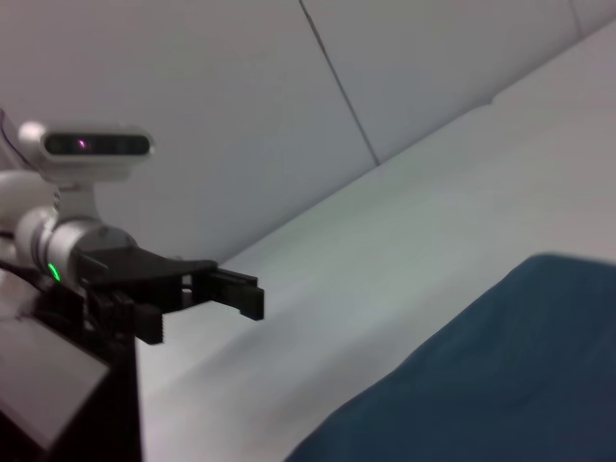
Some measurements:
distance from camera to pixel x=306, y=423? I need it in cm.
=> 41.4 centimetres.
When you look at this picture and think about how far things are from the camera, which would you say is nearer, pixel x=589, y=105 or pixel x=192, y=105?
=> Pixel x=589, y=105.
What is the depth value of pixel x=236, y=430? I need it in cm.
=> 45.6 centimetres.
